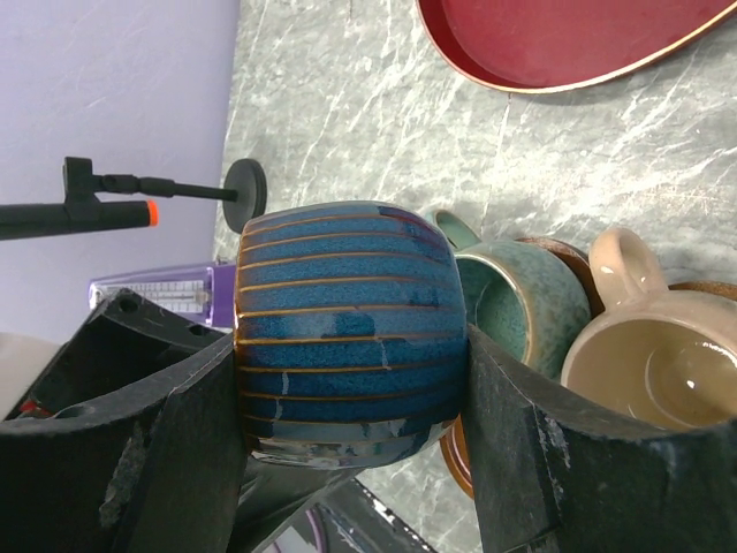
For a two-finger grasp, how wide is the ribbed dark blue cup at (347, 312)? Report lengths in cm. 6.1 cm
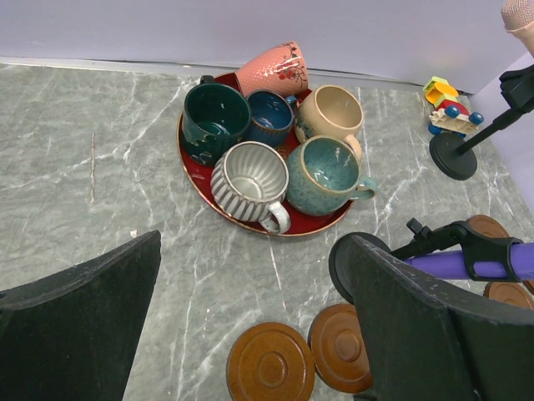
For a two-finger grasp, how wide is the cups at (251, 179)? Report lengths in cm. 9.8 cm
